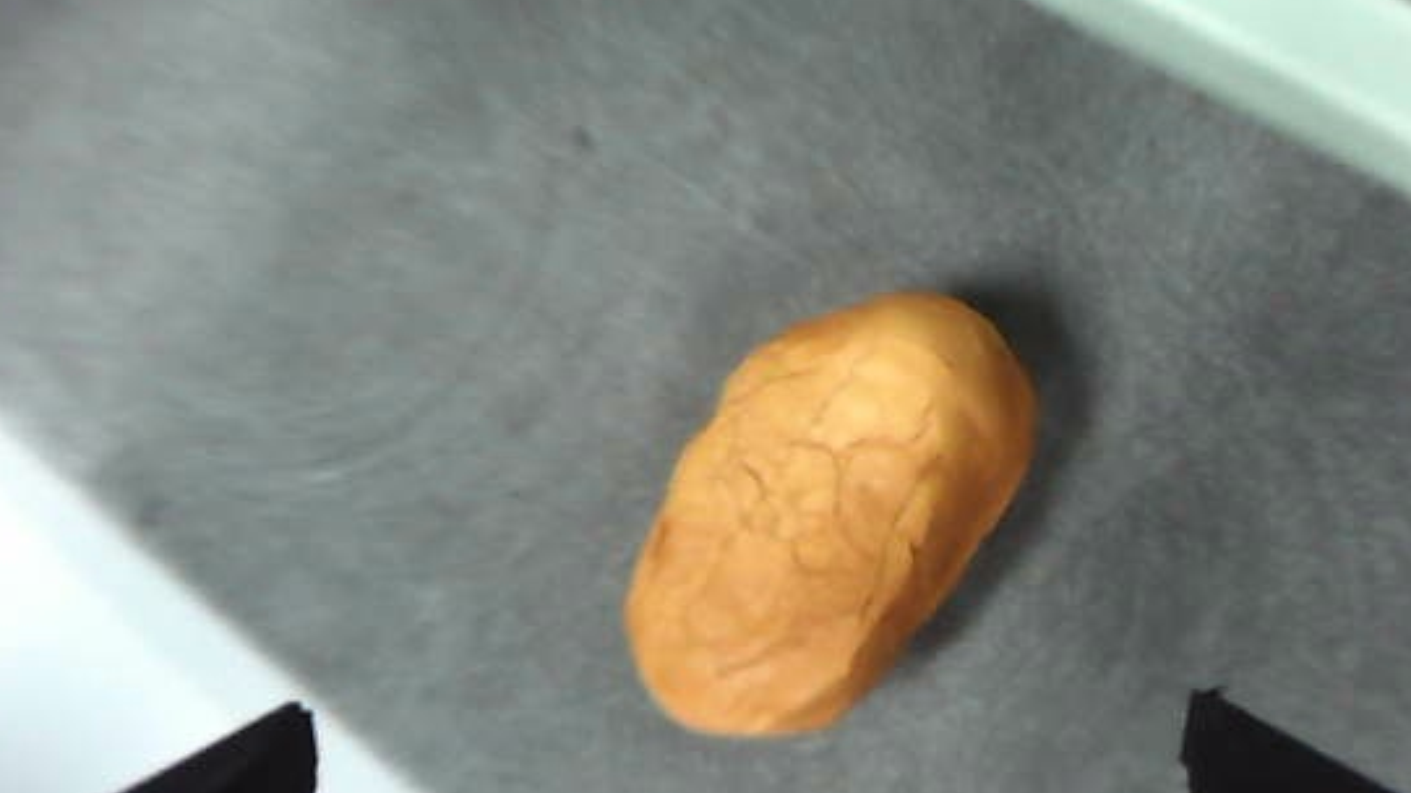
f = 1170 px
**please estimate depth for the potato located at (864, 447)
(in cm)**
It's about 19.7 centimetres away.

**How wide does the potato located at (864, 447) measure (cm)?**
Maybe 5.2 centimetres.

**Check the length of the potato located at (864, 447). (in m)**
Somewhere around 0.087 metres.

